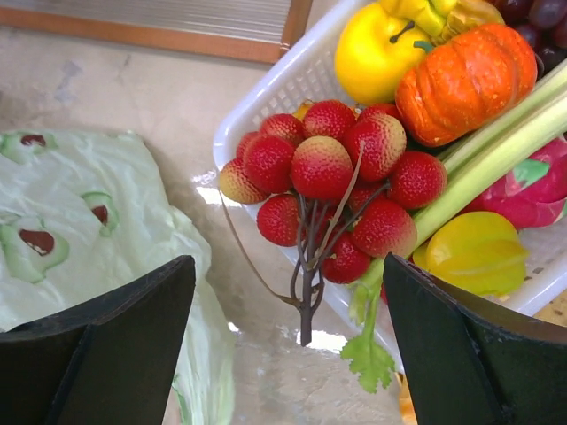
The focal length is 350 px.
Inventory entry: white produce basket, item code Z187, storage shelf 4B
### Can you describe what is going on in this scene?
A gripper with two dark fingers is positioned over a bunch of red, lychee-like fruit on a dark stem at the edge of a white basket. The basket also holds a small orange pumpkin, yellow fruit, dark grapes and green stalks, most of which look artificial. To the left, a pale green plastic bag with an avocado print lies on a shiny, light-coloured surface.

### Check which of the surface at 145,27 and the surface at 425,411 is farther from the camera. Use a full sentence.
Of the surface at 145,27 and the surface at 425,411, the camera is farther from the surface at 145,27.

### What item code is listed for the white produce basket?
Z187

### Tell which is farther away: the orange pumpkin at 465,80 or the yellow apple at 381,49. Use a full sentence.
Between the orange pumpkin at 465,80 and the yellow apple at 381,49, the greater distance from the camera belongs to the yellow apple.

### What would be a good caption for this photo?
A gripper reaches toward a bunch of red fruit on the edge of a white produce basket.

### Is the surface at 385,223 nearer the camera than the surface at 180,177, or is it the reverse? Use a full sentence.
Of the surface at 385,223 and the surface at 180,177, the shallower in depth is the surface at 385,223.

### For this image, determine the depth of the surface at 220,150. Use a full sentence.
From the viewpoint of this photo, the surface at 220,150 is 28.8cm away.

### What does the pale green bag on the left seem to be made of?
It seems to be made of thin, crinkly plastic.

